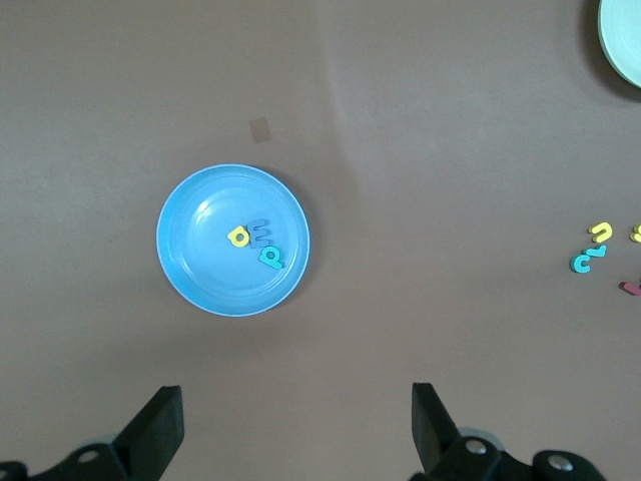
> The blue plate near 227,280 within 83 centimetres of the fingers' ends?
yes
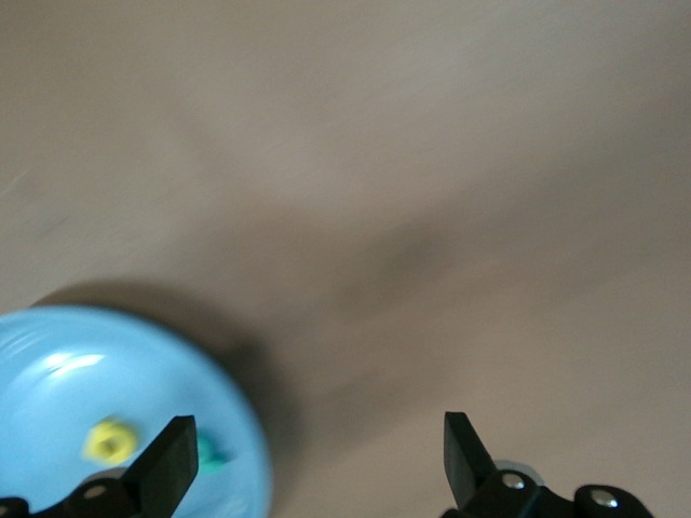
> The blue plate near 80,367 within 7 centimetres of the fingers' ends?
no
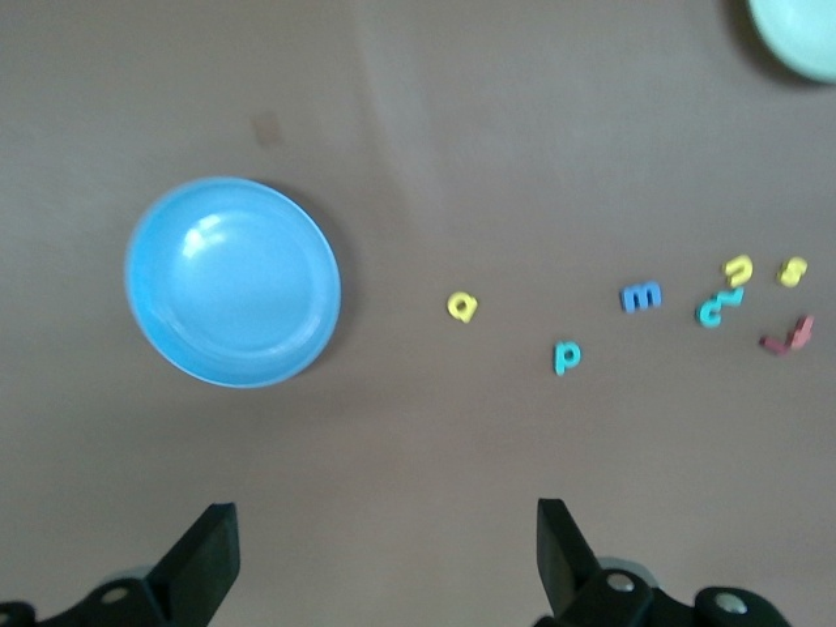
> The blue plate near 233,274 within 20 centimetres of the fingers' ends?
no
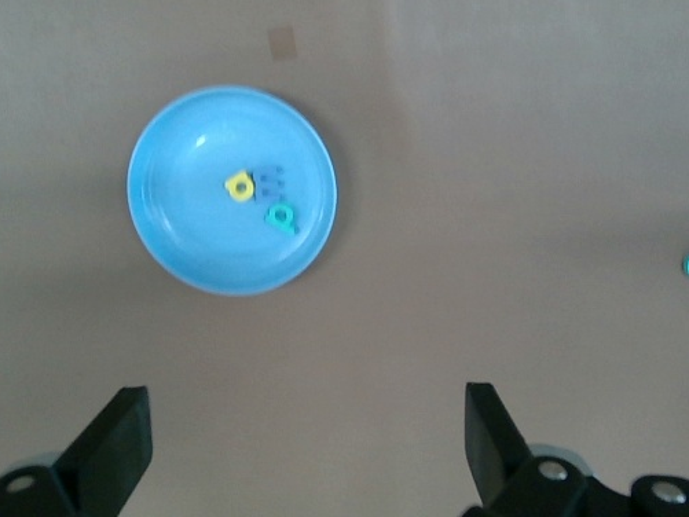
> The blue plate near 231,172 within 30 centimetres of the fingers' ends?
no
